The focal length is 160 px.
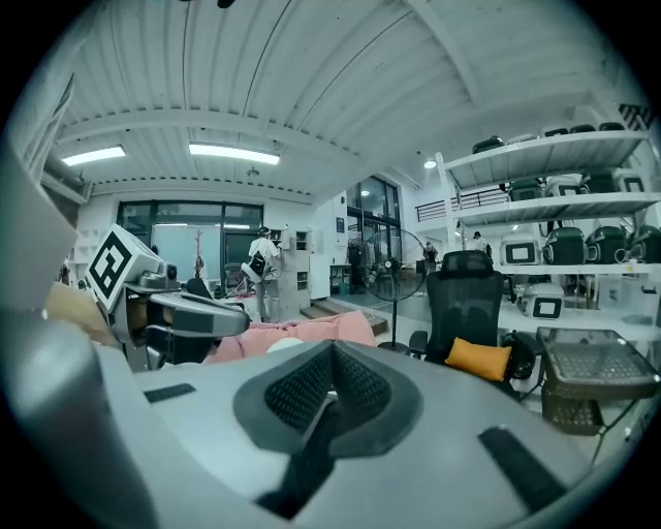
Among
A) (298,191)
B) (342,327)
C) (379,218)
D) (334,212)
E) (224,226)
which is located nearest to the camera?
(342,327)

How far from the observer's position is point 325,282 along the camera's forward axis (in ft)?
12.449

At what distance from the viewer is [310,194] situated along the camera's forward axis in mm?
3941

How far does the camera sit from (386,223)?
6.213 metres

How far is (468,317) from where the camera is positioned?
783mm

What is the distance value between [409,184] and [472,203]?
320.6cm

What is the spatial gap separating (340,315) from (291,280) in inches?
112.50

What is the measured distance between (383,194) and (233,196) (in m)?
5.600

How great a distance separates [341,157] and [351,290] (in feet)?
10.591

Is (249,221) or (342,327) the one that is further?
(249,221)

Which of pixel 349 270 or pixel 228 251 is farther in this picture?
pixel 349 270

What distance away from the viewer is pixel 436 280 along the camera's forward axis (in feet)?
3.114

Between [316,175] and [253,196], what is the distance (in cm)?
153.2

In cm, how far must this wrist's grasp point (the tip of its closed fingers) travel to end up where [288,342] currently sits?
48.8

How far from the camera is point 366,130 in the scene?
1.771 metres

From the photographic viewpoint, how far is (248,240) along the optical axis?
3.462m

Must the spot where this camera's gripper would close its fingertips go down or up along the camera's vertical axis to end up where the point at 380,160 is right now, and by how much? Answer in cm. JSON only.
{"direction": "up", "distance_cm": 166.2}

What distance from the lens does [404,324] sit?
209.0cm

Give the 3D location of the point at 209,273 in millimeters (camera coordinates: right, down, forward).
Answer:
(-2778, 215, 2952)

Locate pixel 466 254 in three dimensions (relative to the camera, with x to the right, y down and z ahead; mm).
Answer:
(877, -59, 849)

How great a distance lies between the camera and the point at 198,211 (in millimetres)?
2822

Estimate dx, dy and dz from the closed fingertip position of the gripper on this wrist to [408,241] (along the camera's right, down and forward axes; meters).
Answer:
(0.826, -0.298, 1.496)

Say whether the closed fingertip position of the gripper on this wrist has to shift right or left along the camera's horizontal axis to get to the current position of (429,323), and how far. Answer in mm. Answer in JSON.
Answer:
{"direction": "right", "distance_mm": 1280}

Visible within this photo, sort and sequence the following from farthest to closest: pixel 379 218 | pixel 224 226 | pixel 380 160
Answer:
pixel 379 218 > pixel 224 226 > pixel 380 160

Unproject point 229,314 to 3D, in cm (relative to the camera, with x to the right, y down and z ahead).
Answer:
(-10.2, 5.0, 13.3)

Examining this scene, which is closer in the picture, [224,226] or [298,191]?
[224,226]

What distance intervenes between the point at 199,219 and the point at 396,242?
13.108ft
